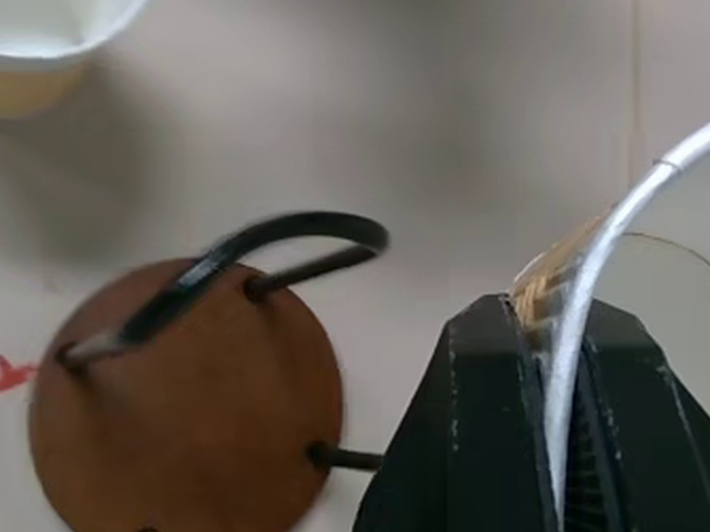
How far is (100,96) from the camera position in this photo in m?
0.298

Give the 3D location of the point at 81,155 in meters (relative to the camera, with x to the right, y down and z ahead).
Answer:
(-0.093, -0.038, 0.294)

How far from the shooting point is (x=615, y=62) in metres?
0.414

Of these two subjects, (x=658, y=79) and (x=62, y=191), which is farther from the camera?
(x=658, y=79)

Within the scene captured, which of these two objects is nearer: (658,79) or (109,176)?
(109,176)

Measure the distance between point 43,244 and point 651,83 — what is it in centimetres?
30.7

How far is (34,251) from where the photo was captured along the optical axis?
0.931ft

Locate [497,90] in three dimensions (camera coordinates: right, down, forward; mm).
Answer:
(65, -80, 375)

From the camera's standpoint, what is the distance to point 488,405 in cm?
6.8

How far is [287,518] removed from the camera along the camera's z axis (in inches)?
11.84

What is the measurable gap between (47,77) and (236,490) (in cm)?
14.7

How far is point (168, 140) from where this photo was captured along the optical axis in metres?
0.307

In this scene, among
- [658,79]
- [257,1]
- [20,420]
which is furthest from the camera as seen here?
[658,79]

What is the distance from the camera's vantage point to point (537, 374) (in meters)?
0.072

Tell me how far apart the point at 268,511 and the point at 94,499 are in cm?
5.8

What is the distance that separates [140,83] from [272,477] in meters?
0.148

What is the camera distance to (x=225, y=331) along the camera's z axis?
298mm

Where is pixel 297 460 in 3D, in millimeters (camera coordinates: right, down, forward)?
(-20, 70, 305)

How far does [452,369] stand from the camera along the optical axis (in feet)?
0.234

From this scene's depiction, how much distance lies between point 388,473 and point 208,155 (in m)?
0.258

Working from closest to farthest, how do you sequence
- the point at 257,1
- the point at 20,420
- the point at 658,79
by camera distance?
the point at 20,420
the point at 257,1
the point at 658,79
